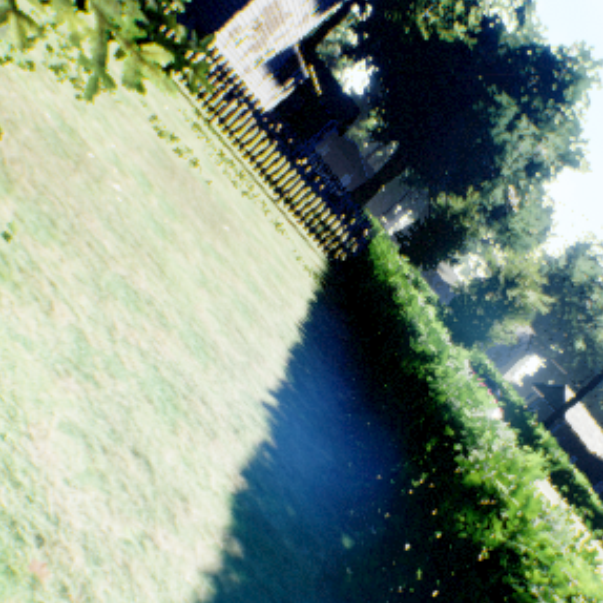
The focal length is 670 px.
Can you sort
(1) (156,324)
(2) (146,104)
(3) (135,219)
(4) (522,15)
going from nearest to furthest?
(1) (156,324) < (3) (135,219) < (2) (146,104) < (4) (522,15)

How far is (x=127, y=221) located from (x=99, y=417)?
3.87 metres

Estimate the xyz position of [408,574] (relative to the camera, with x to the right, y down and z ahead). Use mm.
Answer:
(725, 1850, 4300)

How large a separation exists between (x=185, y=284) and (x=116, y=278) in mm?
1633

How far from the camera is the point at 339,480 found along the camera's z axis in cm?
743

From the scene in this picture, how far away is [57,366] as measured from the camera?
177 inches

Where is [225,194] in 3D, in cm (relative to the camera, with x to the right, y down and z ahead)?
(-149, -219, 1513)

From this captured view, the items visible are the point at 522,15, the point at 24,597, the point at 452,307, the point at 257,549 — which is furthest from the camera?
the point at 522,15

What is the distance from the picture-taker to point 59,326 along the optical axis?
4916 mm

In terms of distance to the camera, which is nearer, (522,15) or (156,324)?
(156,324)

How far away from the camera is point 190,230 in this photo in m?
10.1

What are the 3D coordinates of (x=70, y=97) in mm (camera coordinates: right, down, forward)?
(-2941, -2603, 9837)

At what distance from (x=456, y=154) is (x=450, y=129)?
2541mm

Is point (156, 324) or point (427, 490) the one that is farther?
point (156, 324)

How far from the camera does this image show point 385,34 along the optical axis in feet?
197

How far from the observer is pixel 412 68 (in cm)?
5733

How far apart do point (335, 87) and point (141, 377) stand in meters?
53.3

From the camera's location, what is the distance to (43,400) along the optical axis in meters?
4.10

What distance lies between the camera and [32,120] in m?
7.77

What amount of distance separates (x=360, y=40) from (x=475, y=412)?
61.4m

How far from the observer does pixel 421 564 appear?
4.33m

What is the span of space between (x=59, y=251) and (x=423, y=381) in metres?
4.30

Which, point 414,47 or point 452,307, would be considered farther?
point 414,47
